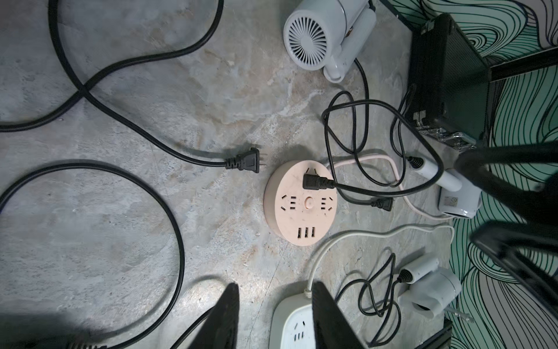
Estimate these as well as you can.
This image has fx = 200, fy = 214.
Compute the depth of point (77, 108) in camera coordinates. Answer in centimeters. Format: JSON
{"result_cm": 16.5}
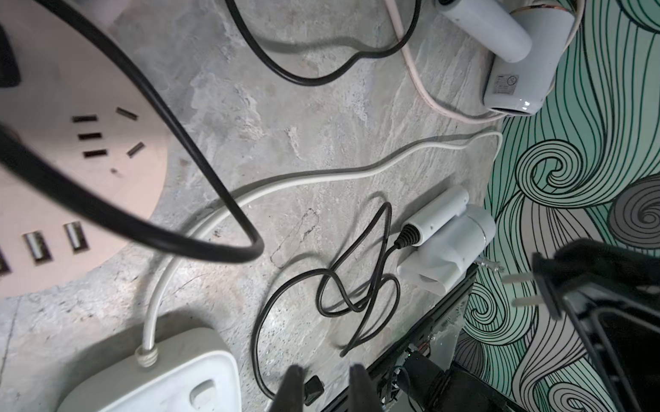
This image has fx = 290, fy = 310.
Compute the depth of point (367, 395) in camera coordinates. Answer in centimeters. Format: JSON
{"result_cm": 7.4}
